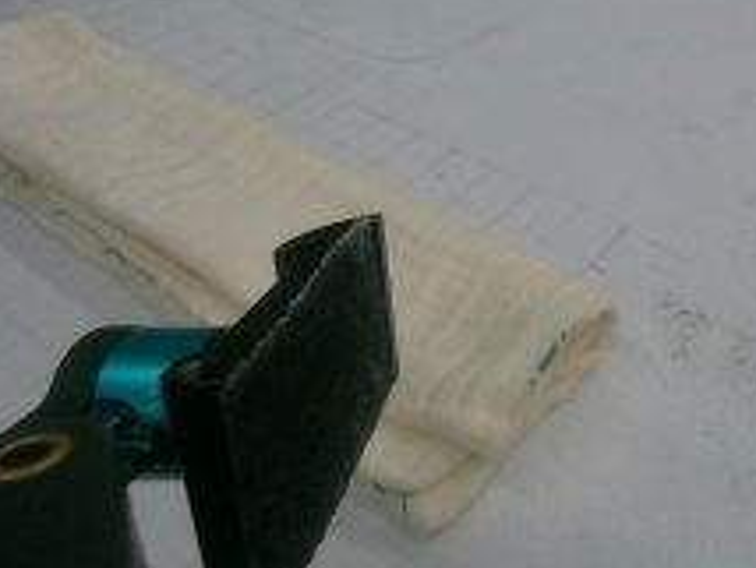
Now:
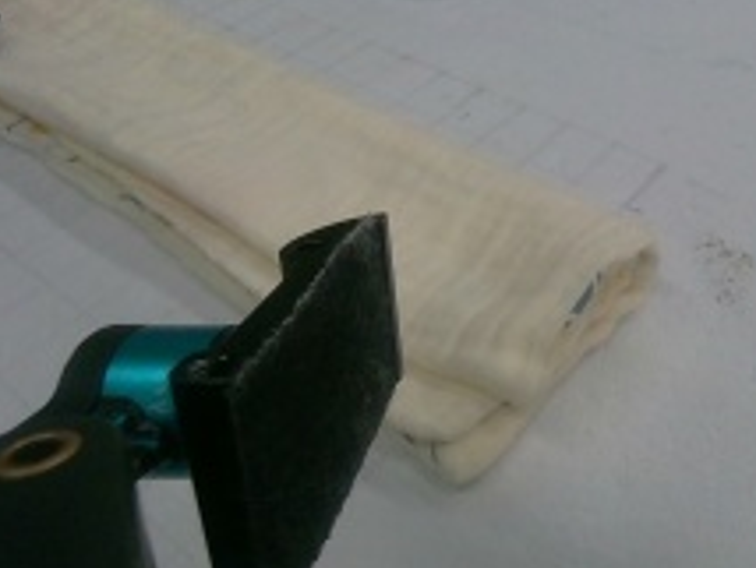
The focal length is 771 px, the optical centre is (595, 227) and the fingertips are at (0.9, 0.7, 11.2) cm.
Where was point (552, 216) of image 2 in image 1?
[521, 276]
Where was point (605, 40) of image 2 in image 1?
[574, 104]
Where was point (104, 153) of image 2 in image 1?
[90, 208]
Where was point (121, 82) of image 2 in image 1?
[110, 139]
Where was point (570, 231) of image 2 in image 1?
[537, 290]
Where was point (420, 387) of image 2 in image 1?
[392, 440]
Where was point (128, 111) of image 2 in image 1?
[117, 168]
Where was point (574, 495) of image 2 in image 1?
[535, 544]
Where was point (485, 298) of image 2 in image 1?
[456, 355]
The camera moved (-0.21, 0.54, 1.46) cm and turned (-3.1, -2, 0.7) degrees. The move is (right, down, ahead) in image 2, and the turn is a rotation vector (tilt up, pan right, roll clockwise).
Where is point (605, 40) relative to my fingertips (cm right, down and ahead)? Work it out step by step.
Same point in image 1: (574, 104)
Lens distortion: small
Corrected for the turn = (574, 104) rotated by (3.1, 2, -0.7) degrees = (599, 61)
Parallax in y = 61 − 40 = 21 px
Pixels from centre = 61 − 227 = -166 px
Depth = (focal length × move down − pixels from centre × move ahead) ÷ parallax = (771 × 0.54 − (-166) × 1.46) ÷ 21 = (416.34 − (-242.36)) ÷ 21 = 658.7 ÷ 21 = 31.4 cm
Right of the camera = (x − centre x) × depth ÷ focal length = (605 − 595) × 31.4 ÷ 771 = 0.4 cm
Down from the camera = (y − centre y) × depth ÷ focal length = (40 − 227) × 31.4 ÷ 771 = -7.6 cm
From the fingertips = (right, down, depth) − fingertips = (0.4, -7.6, 31.4) − (0.9, 0.7, 11.2) = (-0.5, -8.3, 20.2) cm
If I closed now, would that point be between the fingertips? no
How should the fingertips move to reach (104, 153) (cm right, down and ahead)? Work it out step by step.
Same point in image 1: (90, 208)
Lens distortion: small
Corrected for the turn = (90, 208) rotated by (3.1, 2, -0.7) degrees = (126, 173)
Parallax in x = 126 − 104 = 22 px
Pixels from centre = 126 − 595 = -469 px
Depth = (focal length × move right − pixels from centre × move ahead) ÷ parallax = (771 × (-0.21) − (-469) × 1.46) ÷ 22 = (-161.91 − (-684.74)) ÷ 22 = 522.83 ÷ 22 = 23.8 cm
Right of the camera = (x − centre x) × depth ÷ focal length = (104 − 595) × 23.8 ÷ 771 = -15.2 cm
Down from the camera = (y − centre y) × depth ÷ focal length = (153 − 227) × 23.8 ÷ 771 = -2.3 cm
From the fingertips = (right, down, depth) − fingertips = (-15.2, -2.3, 23.8) − (0.9, 0.7, 11.2) = (-16.1, -3.0, 12.6) cm
If I closed now, would that point be between the fingertips? no
